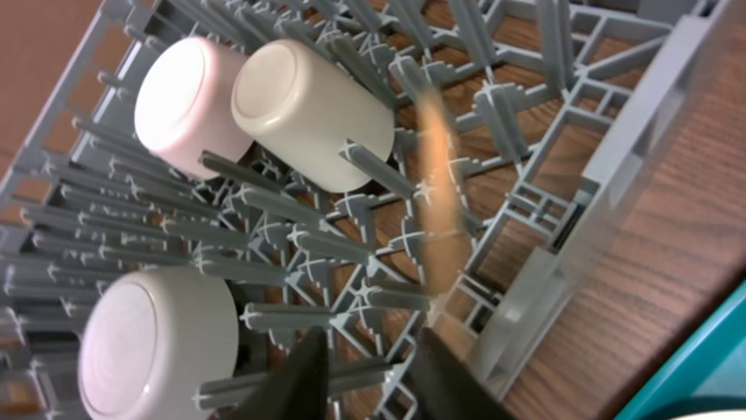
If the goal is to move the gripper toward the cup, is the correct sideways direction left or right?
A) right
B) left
B
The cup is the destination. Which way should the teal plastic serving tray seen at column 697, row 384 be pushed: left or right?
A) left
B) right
A
